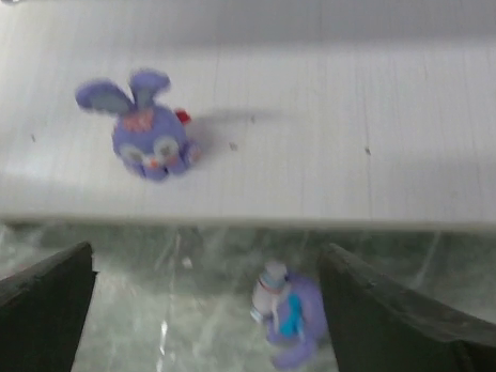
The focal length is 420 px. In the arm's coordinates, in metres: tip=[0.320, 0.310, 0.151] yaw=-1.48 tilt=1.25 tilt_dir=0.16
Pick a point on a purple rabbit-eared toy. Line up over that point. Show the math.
Purple rabbit-eared toy: at (142, 133)
Spot straight below the gripper: (251, 304)
Error right in the image ≈ -0.035 m
Error up in the image ≈ 0.063 m
Image right, in the arm's axes = (cos(yaw), sin(yaw)) = (cos(-1.48), sin(-1.48)) = (0.091, -0.996)
Image up, in the arm's axes = (-sin(yaw), cos(yaw)) = (0.996, 0.091)
Move = error right × image right + error up × image up = -0.035 × (0.091, -0.996) + 0.063 × (0.996, 0.091) = (0.060, 0.041) m
New position = tip + move = (0.320, 0.310) + (0.060, 0.041) = (0.380, 0.351) m
Length of the move = √(0.060² + 0.041²) = 0.073 m
Lined up to begin with (within 0.02 m)? 0.073 ≥ 0.02, so no
